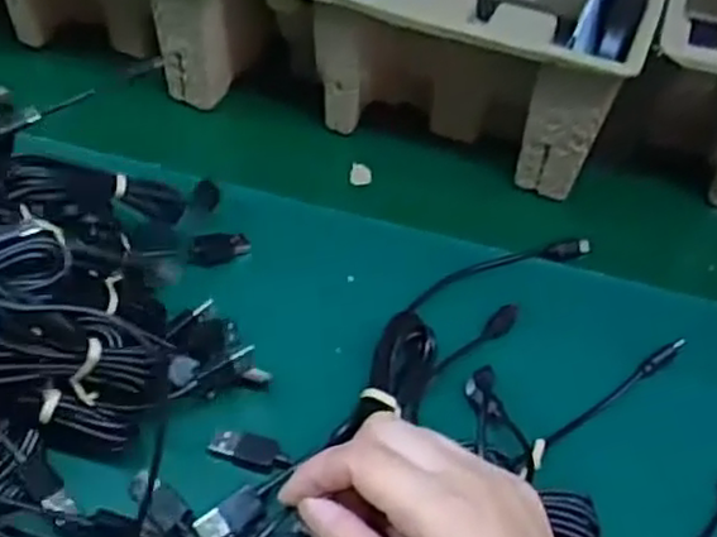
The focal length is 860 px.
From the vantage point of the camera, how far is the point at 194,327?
1.385ft

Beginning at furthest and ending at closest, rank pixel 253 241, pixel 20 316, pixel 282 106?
1. pixel 282 106
2. pixel 253 241
3. pixel 20 316

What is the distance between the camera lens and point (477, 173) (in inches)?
22.41

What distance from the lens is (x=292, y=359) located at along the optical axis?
0.450 meters

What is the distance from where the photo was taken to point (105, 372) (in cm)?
37.7

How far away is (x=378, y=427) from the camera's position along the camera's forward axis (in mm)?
334

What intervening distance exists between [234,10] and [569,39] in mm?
196

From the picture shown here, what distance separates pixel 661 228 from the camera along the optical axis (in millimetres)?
540

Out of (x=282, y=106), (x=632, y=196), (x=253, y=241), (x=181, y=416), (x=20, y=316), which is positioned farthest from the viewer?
(x=282, y=106)

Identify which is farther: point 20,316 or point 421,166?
point 421,166

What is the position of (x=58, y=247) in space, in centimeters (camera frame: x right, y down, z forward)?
(-12.6, -0.9, 35.5)

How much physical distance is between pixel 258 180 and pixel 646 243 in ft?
0.866

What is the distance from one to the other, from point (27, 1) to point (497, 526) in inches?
17.80

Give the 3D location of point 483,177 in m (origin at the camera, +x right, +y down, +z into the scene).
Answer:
(0.081, -0.060, 0.568)

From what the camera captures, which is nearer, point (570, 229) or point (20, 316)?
point (20, 316)

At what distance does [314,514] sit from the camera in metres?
0.332

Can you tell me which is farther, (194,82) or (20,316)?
(194,82)

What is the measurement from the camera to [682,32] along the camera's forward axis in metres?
0.466

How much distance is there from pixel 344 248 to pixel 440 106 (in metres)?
0.123

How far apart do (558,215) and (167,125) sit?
0.915 feet

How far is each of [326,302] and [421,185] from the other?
0.510 ft

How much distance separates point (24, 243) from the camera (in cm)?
35.2

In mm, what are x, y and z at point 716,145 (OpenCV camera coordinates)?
(203, -70, 504)
